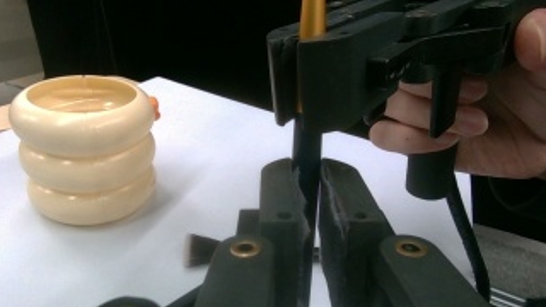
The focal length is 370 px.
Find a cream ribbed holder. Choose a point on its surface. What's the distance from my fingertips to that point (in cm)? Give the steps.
Where the fingertips would meet: pixel (303, 192), depth ~ 11.4 cm
Cream ribbed holder: pixel (81, 116), depth ~ 25.7 cm
Forward = object depth - fingertip depth = 25.7 - 11.4 = 14.3 cm
Right of the fingertips ~ -14.3 cm
Down from the fingertips ~ -4.3 cm
Total distance = sqrt(forward**2 + right**2 + down**2) = sqrt(14.3**2 + (-14.3)**2 + (-4.3)**2) = 20.7 cm
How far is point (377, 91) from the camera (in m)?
0.107
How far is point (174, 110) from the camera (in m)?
0.531
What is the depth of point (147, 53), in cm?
127.0
